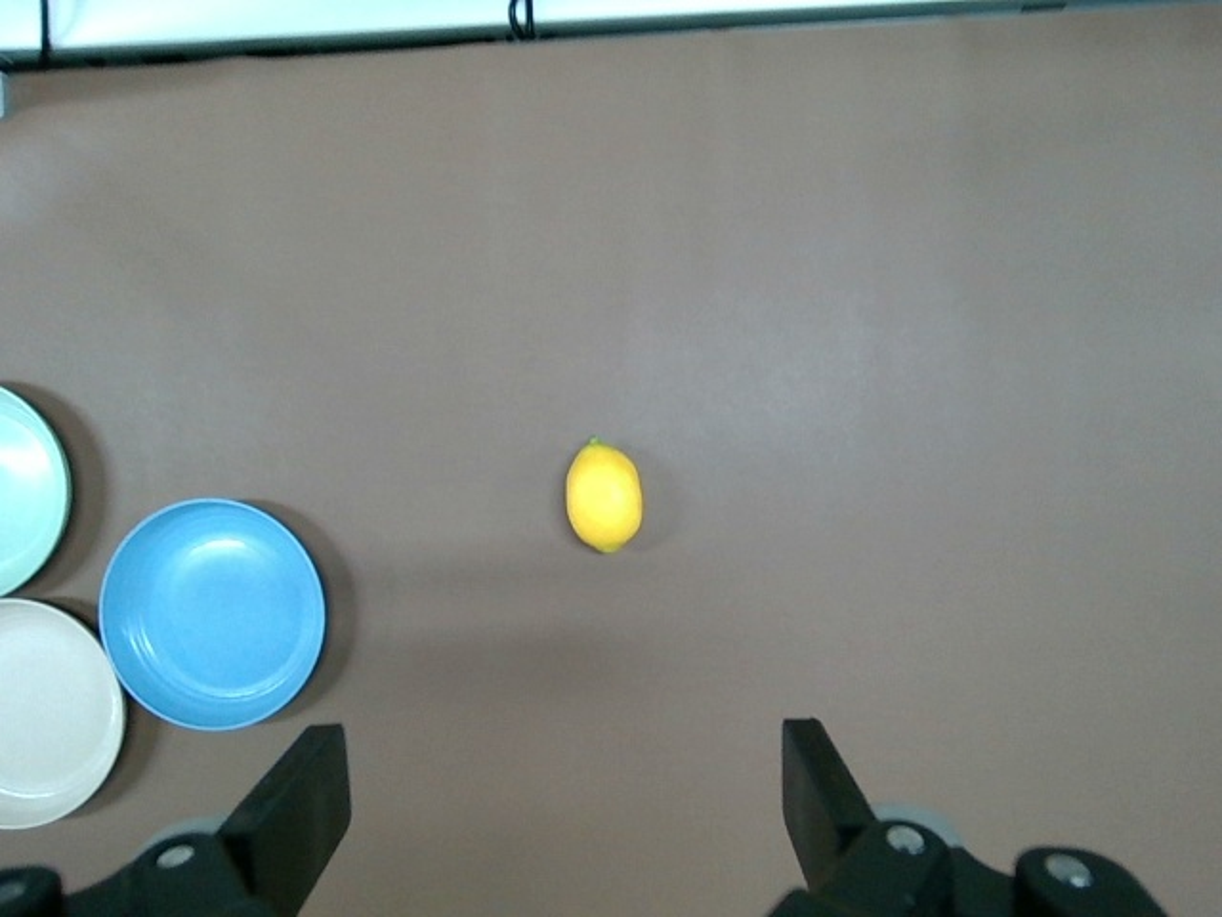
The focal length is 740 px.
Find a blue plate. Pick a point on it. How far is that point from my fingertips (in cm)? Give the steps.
Where the fingertips would meet: pixel (566, 730), depth ~ 16.4 cm
Blue plate: pixel (212, 614), depth ~ 64.1 cm
Forward = object depth - fingertip depth = 64.1 - 16.4 = 47.7 cm
Right of the fingertips ~ -34.1 cm
Down from the fingertips ~ 7.4 cm
Total distance = sqrt(forward**2 + right**2 + down**2) = sqrt(47.7**2 + (-34.1)**2 + 7.4**2) = 59.1 cm
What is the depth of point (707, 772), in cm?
62.8
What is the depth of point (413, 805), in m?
0.642
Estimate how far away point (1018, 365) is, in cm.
61.0
